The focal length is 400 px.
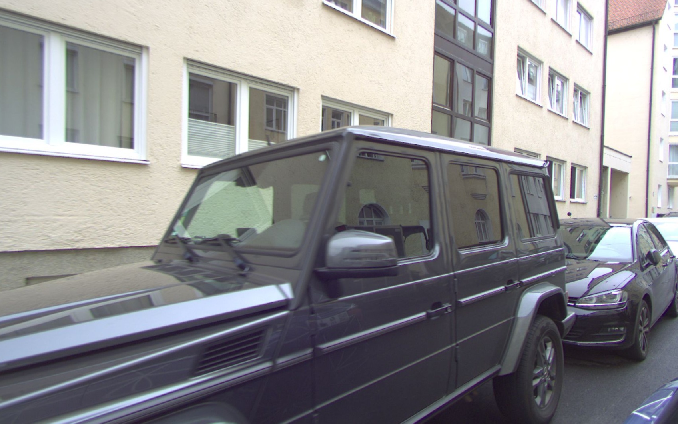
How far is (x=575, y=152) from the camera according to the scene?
14359 millimetres

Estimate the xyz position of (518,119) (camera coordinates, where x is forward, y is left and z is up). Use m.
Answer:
(11.24, -4.98, 2.49)

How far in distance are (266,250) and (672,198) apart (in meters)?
35.0

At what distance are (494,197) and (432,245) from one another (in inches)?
22.3

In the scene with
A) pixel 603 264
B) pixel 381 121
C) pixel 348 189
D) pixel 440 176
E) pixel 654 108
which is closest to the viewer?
pixel 348 189

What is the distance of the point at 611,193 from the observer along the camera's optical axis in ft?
67.0

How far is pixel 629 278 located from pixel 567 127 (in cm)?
1135

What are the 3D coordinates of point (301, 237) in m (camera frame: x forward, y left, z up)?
(3.10, 0.30, -0.19)

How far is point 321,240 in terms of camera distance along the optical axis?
2.97 m

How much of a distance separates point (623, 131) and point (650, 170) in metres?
2.70

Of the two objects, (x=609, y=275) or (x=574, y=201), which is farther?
(x=574, y=201)

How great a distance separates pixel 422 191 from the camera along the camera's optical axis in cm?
229

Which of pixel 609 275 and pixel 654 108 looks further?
pixel 654 108

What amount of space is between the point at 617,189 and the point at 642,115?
713cm

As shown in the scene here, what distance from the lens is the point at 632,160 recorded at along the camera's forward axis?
64.4 ft

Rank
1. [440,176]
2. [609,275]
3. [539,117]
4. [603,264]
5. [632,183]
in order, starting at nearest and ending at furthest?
[440,176]
[609,275]
[603,264]
[539,117]
[632,183]

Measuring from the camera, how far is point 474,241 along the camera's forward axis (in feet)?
9.21

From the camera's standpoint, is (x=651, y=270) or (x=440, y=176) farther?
(x=651, y=270)

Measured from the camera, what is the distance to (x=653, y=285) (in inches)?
180

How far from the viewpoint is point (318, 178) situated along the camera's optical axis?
3.41 m

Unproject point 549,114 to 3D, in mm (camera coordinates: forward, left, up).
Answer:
(12746, -6611, 2956)

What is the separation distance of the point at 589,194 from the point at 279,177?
16052mm

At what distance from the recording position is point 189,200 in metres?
2.68
